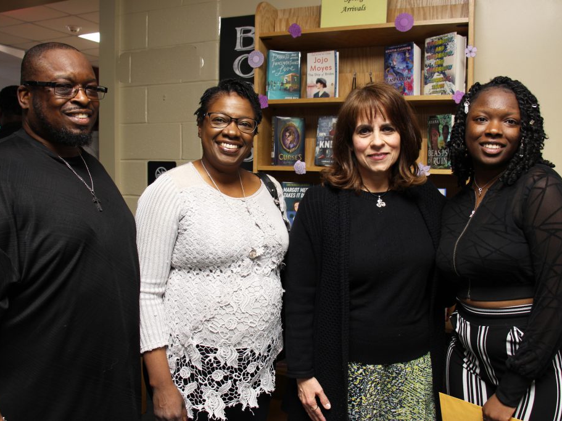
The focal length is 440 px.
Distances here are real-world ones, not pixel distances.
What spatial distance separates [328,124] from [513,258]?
1388 millimetres

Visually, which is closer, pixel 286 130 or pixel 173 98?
pixel 286 130

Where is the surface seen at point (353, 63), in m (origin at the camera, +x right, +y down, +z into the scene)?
(0.40, -0.81, 2.44)

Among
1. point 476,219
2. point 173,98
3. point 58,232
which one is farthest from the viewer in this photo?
point 173,98

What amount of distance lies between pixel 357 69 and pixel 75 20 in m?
3.73

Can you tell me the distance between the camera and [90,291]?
1.10m

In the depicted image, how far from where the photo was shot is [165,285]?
4.33ft

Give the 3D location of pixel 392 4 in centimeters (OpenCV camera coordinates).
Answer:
(59, -109, 233)

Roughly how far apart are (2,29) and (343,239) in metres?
5.80

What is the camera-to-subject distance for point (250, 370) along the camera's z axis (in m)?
1.33

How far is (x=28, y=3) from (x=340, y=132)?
105 inches

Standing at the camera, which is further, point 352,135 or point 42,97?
point 352,135

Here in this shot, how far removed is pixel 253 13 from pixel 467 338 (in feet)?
7.20

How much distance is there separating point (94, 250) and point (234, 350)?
50 centimetres

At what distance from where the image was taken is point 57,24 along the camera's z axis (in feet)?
16.3

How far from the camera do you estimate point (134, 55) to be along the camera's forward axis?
2963mm

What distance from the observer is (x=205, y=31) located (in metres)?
2.77

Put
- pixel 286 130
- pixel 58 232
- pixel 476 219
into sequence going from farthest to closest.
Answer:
1. pixel 286 130
2. pixel 476 219
3. pixel 58 232

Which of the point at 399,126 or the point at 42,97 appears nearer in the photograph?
the point at 42,97

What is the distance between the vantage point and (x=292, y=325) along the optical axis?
1353 millimetres

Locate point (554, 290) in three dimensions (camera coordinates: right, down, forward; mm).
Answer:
(682, 198, 1087)

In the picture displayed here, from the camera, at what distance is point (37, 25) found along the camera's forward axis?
5.09m

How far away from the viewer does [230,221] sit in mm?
1344
